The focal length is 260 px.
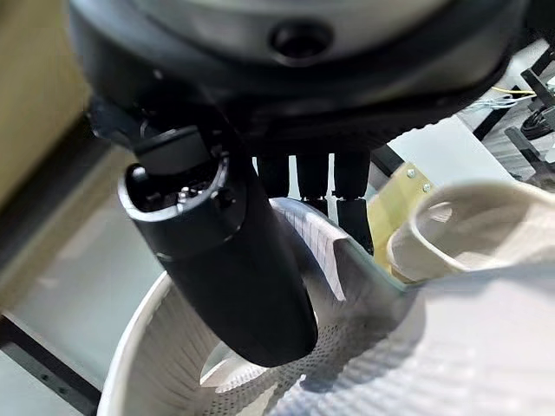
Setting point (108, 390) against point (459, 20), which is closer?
point (459, 20)

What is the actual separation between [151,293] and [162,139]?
47 mm

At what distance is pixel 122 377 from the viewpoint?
6.8 cm

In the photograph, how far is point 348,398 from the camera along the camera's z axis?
0.055 metres

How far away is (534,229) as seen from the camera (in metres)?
0.177

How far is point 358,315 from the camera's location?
72mm

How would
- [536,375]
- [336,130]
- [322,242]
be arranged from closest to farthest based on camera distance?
1. [536,375]
2. [336,130]
3. [322,242]

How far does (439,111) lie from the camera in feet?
0.180

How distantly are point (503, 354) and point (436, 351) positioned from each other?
1.0cm

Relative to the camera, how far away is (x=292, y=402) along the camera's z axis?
0.066m

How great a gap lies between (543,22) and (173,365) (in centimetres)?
20.0

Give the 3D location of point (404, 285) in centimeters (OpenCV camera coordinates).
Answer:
(3.2, 1.7, 6.6)

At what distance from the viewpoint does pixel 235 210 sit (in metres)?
0.054

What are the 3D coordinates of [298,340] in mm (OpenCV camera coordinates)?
(6, 36, 77)

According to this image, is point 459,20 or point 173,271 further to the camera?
point 173,271

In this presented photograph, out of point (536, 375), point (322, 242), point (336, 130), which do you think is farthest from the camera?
point (322, 242)

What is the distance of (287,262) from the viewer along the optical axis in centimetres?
6.9

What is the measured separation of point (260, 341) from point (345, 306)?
0.087 feet

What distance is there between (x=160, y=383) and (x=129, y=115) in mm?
74

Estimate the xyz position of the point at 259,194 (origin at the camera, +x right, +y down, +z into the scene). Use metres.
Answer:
(-0.004, -0.005, 0.060)

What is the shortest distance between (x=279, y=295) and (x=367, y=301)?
24mm

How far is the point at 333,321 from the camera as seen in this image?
8.0 centimetres

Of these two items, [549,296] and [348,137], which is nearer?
[549,296]
